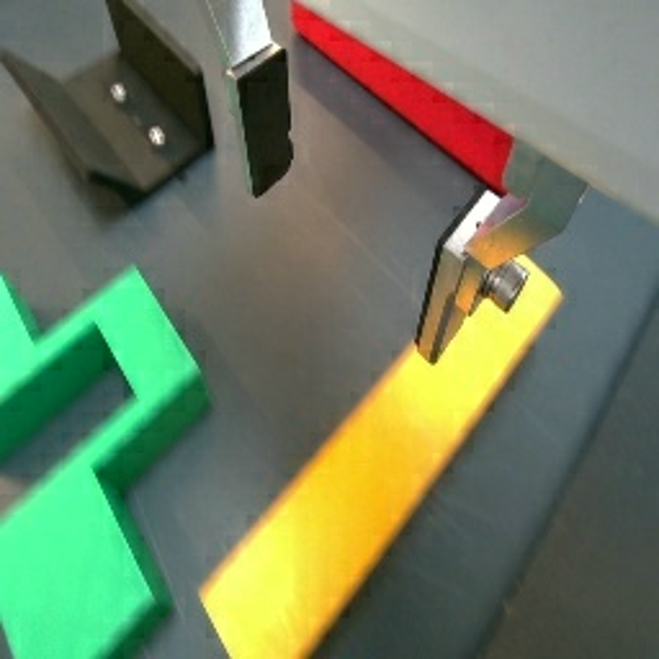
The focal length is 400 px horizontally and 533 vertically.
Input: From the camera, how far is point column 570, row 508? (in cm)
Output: 18.7 centimetres
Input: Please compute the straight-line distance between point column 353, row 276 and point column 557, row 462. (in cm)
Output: 13.5 centimetres
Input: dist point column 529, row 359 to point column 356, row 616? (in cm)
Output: 14.4 centimetres
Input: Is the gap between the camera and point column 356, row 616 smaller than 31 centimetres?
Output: yes
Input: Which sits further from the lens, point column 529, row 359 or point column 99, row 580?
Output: point column 529, row 359
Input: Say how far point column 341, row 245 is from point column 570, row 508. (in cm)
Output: 16.4 centimetres
